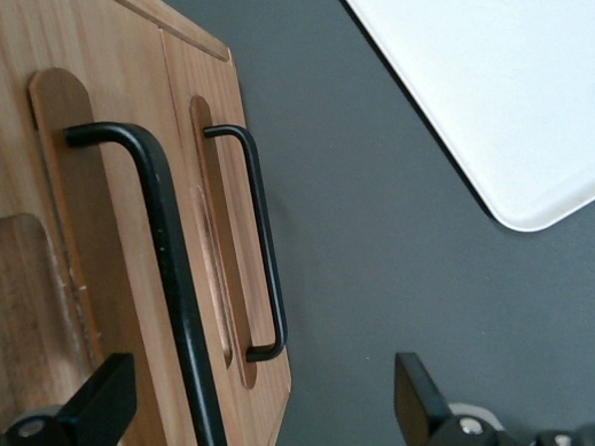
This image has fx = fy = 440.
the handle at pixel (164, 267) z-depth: 159 millimeters
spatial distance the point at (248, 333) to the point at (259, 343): 43 millimeters
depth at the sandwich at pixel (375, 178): can't see any sandwich
